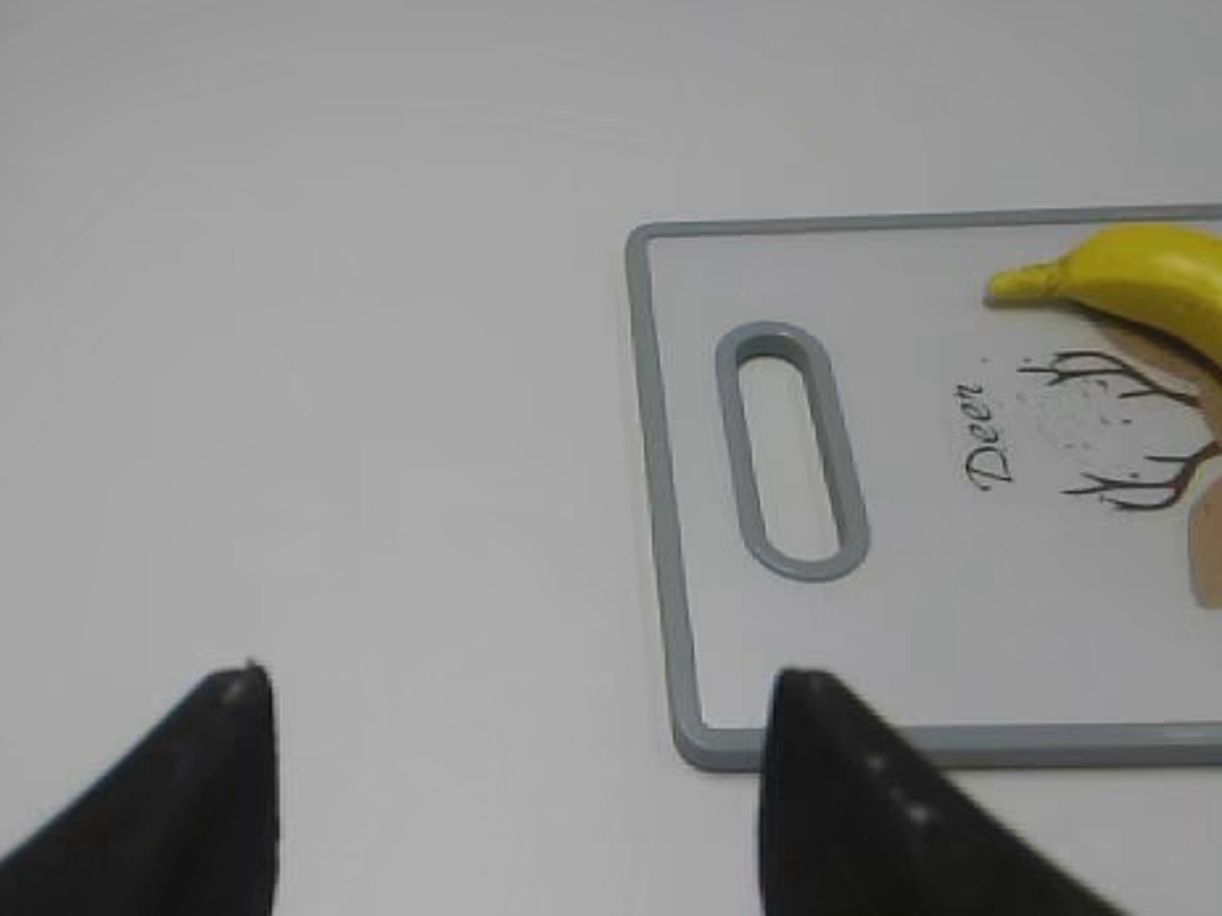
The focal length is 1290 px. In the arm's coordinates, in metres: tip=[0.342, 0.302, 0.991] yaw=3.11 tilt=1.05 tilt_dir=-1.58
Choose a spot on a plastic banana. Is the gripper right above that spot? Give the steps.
Plastic banana: pixel (1202, 289)
Where the gripper would land: below the image
Error right in the image ≈ 0.228 m
Error up in the image ≈ 0.265 m
Image right, in the arm's axes = (cos(yaw), sin(yaw)) = (cos(3.11), sin(3.11)) = (-1.000, 0.032)
Image up, in the arm's axes = (-sin(yaw), cos(yaw)) = (-0.032, -1.000)
Move = error right × image right + error up × image up = 0.228 × (-1.000, 0.032) + 0.265 × (-0.032, -1.000) = (-0.236, -0.258) m
Target = tip + move = (0.342, 0.302) + (-0.236, -0.258) = (0.106, 0.044) m
Length of the move = √((-0.236)² + (-0.258)²) = 0.350 m
Lined up (within 0.02 m)? 0.350 ≥ 0.02, so no
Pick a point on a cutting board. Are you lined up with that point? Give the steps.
Cutting board: pixel (1072, 574)
Where the gripper would land: below the image
Error right in the image ≈ 0.168 m
Error up in the image ≈ 0.170 m
Image right, in the arm's axes = (cos(yaw), sin(yaw)) = (cos(3.11), sin(3.11)) = (-1.000, 0.032)
Image up, in the arm's axes = (-sin(yaw), cos(yaw)) = (-0.032, -1.000)
Move = error right × image right + error up × image up = 0.168 × (-1.000, 0.032) + 0.170 × (-0.032, -1.000) = (-0.173, -0.165) m
Target = tip + move = (0.342, 0.302) + (-0.173, -0.165) = (0.169, 0.137) m
Length of the move = √((-0.173)² + (-0.165)²) = 0.239 m
Lined up (within 0.02 m)? 0.239 ≥ 0.02, so no
